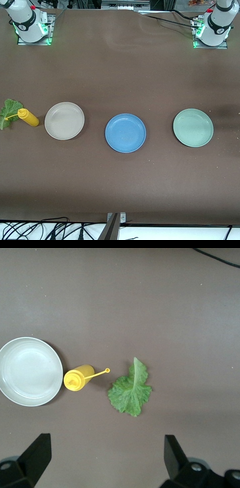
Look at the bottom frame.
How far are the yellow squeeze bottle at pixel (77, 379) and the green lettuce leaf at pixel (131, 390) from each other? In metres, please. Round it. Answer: around 0.18 metres
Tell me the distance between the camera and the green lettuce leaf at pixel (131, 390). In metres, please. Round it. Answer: around 0.54 metres
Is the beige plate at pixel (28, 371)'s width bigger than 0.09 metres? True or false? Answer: true
